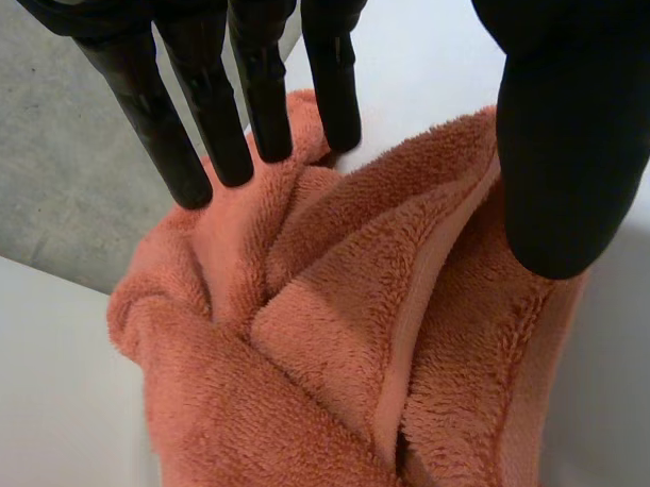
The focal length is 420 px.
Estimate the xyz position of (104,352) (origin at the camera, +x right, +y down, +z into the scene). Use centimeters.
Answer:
(-21.6, 10.7, 40.8)

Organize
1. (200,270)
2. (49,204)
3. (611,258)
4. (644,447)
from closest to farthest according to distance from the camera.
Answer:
(644,447) → (611,258) → (200,270) → (49,204)

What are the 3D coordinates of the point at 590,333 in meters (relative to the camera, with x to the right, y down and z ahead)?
(0.072, 0.024, 0.111)

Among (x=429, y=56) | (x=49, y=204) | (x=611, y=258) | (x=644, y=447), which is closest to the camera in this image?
(x=644, y=447)

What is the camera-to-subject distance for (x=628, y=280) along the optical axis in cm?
11.0

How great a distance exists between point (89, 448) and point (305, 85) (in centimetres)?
35.9

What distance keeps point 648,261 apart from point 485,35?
0.15 metres

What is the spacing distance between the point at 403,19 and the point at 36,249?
46.3cm

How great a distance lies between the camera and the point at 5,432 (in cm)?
28.5

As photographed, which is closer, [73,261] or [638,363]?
[638,363]

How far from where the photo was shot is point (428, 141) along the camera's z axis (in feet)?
0.46

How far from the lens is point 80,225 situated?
49.4cm

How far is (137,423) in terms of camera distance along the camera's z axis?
13.71 inches

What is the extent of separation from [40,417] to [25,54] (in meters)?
0.36

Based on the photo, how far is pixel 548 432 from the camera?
110 mm

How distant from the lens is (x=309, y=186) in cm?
20.3

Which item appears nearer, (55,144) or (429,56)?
(429,56)

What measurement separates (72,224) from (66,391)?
226 millimetres

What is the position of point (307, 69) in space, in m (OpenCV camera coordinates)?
(-0.017, -0.180, 0.431)

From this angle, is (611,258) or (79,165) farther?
(79,165)

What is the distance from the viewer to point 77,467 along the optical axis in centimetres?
28.8

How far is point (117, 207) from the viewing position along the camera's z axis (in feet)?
1.66

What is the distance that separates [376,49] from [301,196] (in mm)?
170
